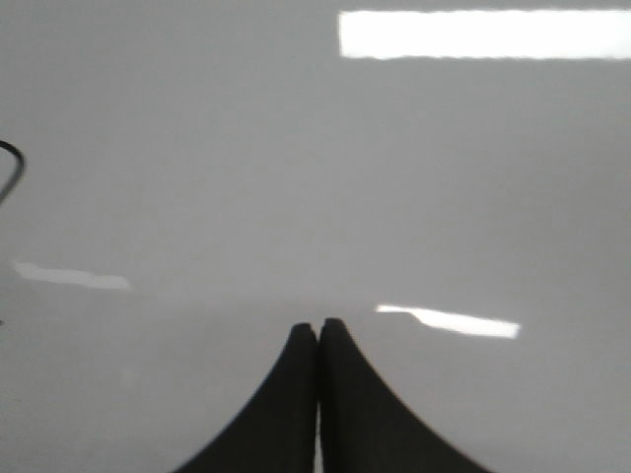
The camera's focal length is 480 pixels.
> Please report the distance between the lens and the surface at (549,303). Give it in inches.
8.0 in
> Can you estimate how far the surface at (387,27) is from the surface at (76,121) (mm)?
164 mm
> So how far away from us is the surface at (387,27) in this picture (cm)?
23.6 cm
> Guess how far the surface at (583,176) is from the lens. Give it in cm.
21.0 cm
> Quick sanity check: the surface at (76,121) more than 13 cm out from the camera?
Yes
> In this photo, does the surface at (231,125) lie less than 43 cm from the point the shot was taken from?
Yes
